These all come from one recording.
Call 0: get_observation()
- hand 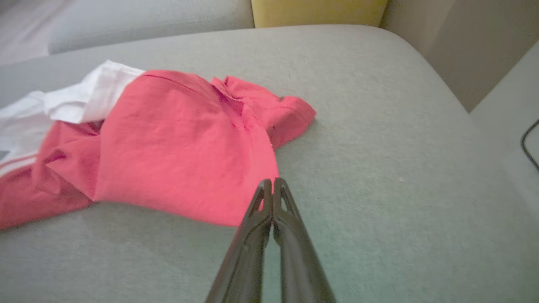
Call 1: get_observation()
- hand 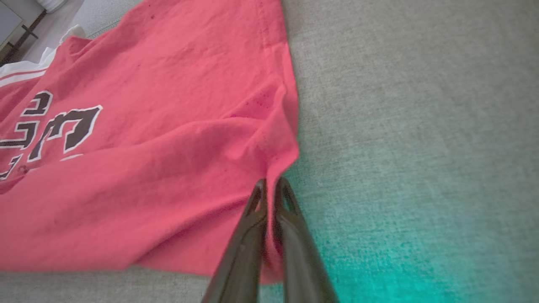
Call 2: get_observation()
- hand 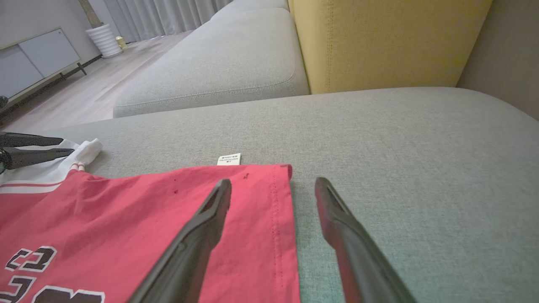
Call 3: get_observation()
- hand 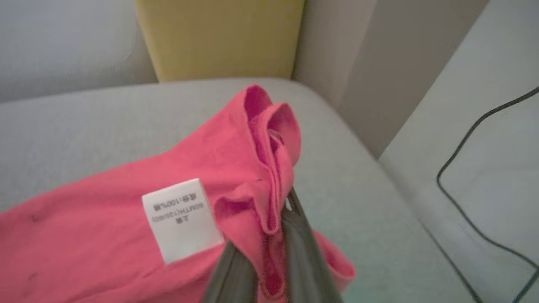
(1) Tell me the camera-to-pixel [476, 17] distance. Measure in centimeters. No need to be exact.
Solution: 34 cm.
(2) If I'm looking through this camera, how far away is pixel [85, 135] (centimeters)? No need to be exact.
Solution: 24 cm.
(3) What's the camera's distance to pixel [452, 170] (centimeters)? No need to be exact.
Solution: 45 cm.
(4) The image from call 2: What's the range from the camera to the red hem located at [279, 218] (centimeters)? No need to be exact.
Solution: 16 cm.
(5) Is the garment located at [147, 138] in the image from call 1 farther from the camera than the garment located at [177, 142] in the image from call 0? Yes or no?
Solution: No.
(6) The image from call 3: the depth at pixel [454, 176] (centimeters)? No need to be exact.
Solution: 45 cm.
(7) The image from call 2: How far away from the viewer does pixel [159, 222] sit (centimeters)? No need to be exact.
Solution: 18 cm.
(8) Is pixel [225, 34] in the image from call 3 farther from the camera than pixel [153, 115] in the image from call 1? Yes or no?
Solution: Yes.
